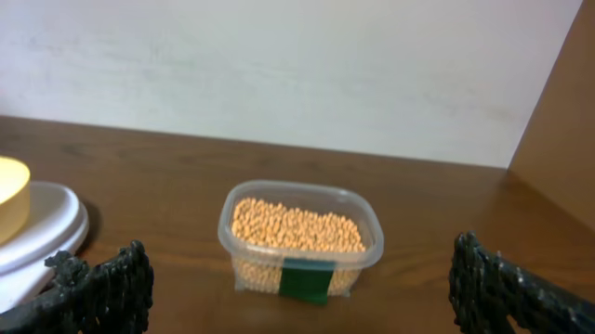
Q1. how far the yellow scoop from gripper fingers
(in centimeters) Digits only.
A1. 32.6

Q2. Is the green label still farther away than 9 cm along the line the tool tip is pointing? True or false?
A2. True.

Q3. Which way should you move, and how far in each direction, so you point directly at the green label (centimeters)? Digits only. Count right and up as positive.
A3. (0.8, -14.4)

